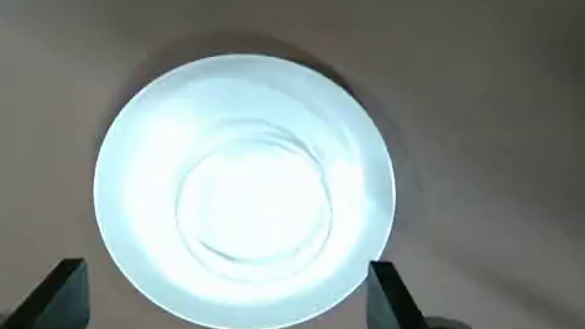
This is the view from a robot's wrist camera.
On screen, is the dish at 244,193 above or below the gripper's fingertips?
The dish at 244,193 appears above the gripper's fingertips in the image.

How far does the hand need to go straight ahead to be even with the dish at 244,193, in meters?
Along where the gripper points, the separation between its tips and the dish at 244,193 is 0.144 meters.

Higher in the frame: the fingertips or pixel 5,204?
Pixel 5,204 is higher in the frame.

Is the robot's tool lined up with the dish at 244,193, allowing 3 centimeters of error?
Yes.

